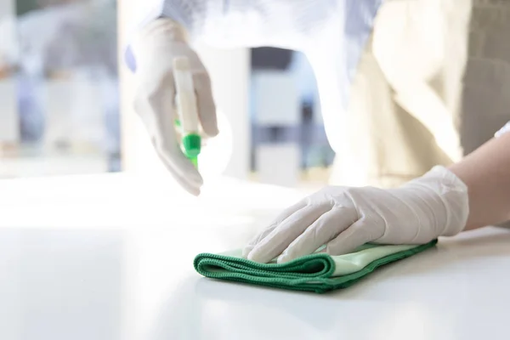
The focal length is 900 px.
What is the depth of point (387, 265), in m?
0.761
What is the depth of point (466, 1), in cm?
99.2
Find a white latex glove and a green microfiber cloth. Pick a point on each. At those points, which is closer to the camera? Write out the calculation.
White latex glove: pixel (365, 218), depth ≈ 76.5 cm
Green microfiber cloth: pixel (305, 267), depth ≈ 68.3 cm
Depths: 68.3 < 76.5
Closer to the camera: green microfiber cloth
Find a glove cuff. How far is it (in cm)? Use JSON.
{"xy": [448, 197], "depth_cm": 84.0}
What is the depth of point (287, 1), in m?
1.200
